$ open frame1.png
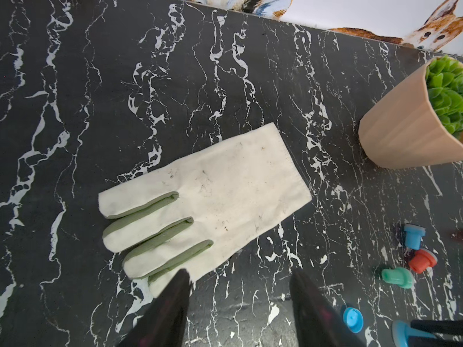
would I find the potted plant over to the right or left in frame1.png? right
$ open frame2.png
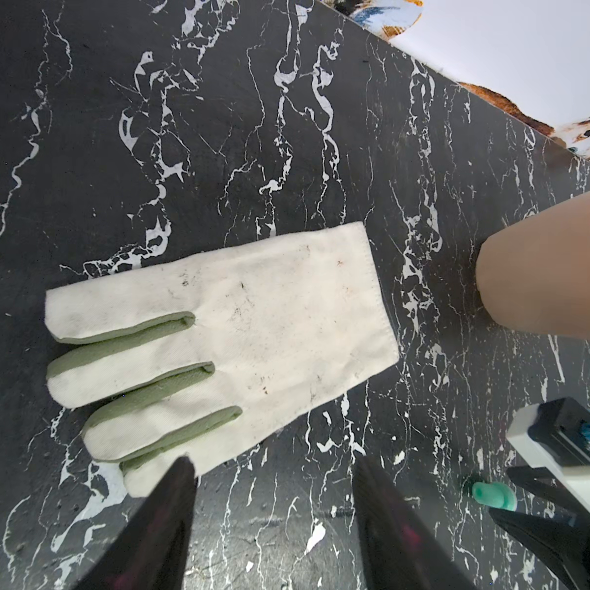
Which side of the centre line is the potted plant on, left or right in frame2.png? right
